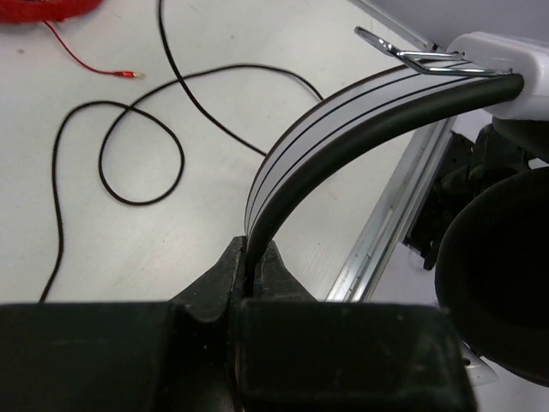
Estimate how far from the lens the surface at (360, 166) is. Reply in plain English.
The depth is 46.6 cm.
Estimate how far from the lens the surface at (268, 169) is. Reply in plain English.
The depth is 11.7 cm.
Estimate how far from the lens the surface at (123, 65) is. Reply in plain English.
The depth is 43.2 cm.
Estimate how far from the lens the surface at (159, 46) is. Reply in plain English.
The depth is 45.1 cm.
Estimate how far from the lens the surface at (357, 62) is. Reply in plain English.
The depth is 51.5 cm.
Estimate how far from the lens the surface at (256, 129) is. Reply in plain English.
The depth is 44.8 cm.
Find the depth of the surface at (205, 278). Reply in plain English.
Around 9.7 cm.
